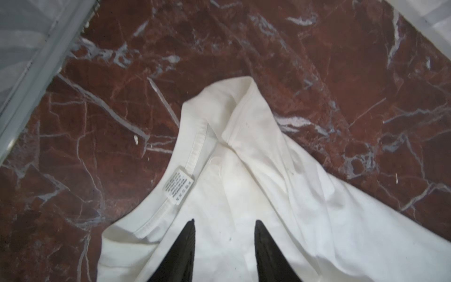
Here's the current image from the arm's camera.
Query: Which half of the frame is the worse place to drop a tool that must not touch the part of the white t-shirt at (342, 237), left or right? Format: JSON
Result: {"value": "right"}
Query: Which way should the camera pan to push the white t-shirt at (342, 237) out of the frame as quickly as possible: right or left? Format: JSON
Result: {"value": "left"}
